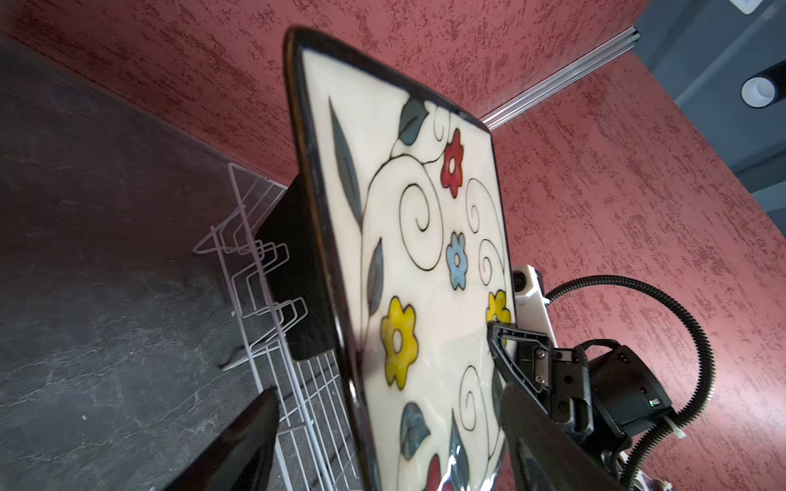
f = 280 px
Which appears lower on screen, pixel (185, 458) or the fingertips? Pixel (185, 458) is lower in the shot.
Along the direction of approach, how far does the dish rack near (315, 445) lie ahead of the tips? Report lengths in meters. 0.10 metres.
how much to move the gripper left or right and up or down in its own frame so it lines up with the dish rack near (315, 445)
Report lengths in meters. To line the gripper up with the dish rack near (315, 445) in its own frame, it should move 0.07 metres to the left and 0.20 metres down.
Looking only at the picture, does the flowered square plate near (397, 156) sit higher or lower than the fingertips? In the picture, the flowered square plate near (397, 156) appears higher than the fingertips.
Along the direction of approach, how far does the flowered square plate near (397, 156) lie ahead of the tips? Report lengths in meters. 0.07 metres.
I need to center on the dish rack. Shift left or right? Hmm, left.
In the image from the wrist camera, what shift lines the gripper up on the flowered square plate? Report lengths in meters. Translate 0.00 metres to the right and 0.07 metres up.
